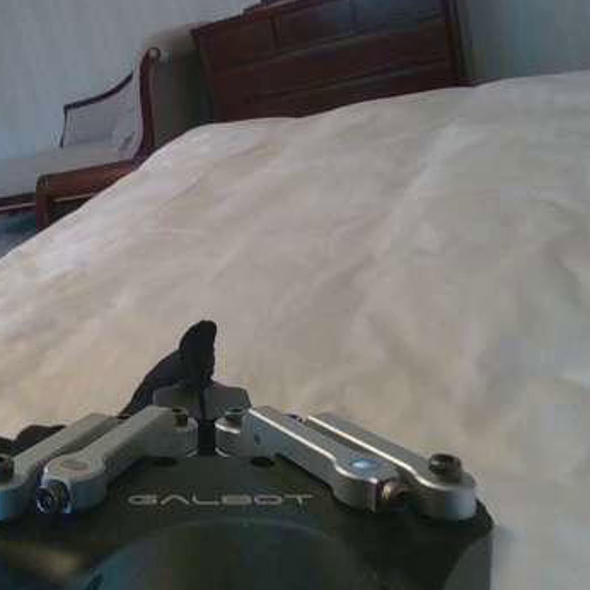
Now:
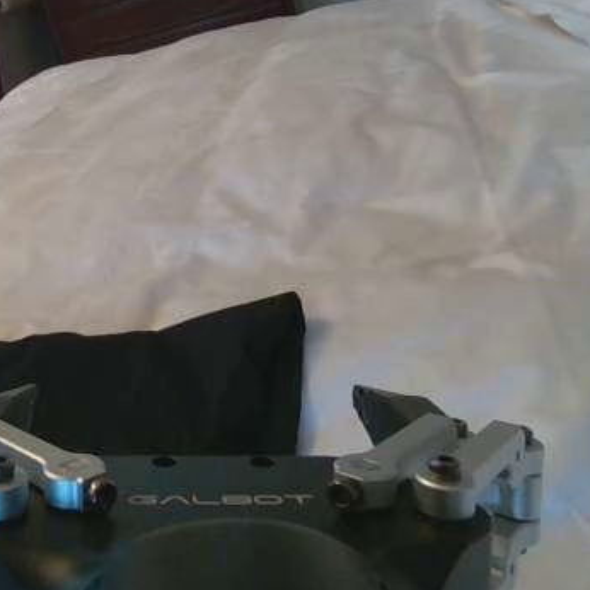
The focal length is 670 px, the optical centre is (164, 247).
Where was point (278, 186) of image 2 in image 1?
[447, 328]
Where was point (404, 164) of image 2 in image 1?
out of view
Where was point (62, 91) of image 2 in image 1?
[210, 157]
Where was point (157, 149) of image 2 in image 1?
[305, 250]
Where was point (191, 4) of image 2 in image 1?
[354, 60]
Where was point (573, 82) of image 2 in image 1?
out of view
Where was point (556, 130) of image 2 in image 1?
out of view
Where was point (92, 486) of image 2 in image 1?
moved
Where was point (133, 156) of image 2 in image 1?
[277, 255]
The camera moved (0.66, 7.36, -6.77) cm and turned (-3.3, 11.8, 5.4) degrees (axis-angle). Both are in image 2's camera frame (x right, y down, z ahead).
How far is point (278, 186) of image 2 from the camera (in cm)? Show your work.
Same point in image 1: (447, 328)
Lens distortion: small
With the camera's turn undone = (447, 328) rotated by (3.3, -11.8, -5.4) degrees = (299, 266)
Parallax in y = 266 - 186 = 80 px
Pixels from centre = 266 - 247 = 19 px
Depth = (focal length * move down - pixels from centre * move ahead) / parallax = (670 * 7.36 - 19 * (-6.77)) / 80 = (4931.2 - (-128.63)) / 80 = 5059.83 / 80 = 63.2 cm
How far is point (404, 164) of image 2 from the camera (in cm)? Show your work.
Same point in image 1: out of view, so can't triangulate
Depth ~ 59.2 cm
